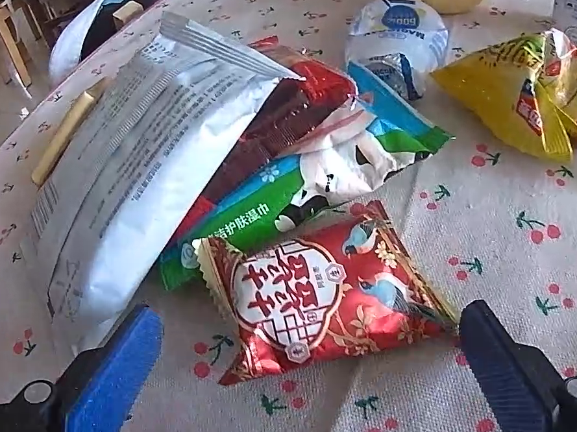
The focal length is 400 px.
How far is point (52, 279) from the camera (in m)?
0.131
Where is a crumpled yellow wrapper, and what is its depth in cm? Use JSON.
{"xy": [538, 95], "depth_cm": 13.7}
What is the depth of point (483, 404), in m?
0.100
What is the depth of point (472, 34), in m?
0.225
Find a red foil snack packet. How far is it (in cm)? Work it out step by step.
Location: (324, 289)
Opposite edges: (310, 231), (339, 358)
Apparent span = √((339 − 310)² + (358 − 231)²) = 130 px
Actual span ≈ 3.9 cm
Depth = focal length × actual span ÷ apparent span = 400 × 3.9 ÷ 130 = 12.0 cm
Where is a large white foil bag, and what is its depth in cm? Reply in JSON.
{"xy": [155, 153], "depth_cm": 12.1}
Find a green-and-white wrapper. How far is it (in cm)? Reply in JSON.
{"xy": [304, 185], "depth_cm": 13.6}
